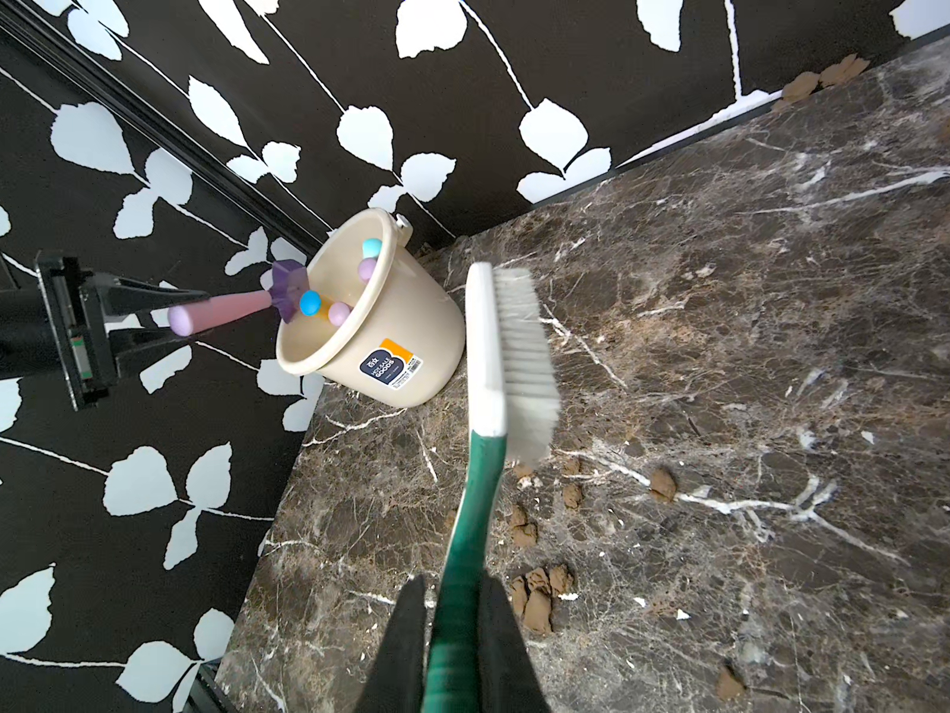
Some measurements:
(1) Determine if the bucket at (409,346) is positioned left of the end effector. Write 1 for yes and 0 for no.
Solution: 1
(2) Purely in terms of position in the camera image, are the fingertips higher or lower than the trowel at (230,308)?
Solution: lower
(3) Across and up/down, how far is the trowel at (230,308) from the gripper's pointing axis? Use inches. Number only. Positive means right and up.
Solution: (-7.8, -1.1)
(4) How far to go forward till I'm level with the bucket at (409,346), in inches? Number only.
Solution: 14.5
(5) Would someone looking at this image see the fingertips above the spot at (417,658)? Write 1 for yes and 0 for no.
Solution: 1
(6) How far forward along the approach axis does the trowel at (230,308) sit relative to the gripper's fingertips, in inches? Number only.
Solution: 10.9
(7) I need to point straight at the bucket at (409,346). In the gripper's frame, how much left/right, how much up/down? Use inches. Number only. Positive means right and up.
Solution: (-1.9, -4.0)
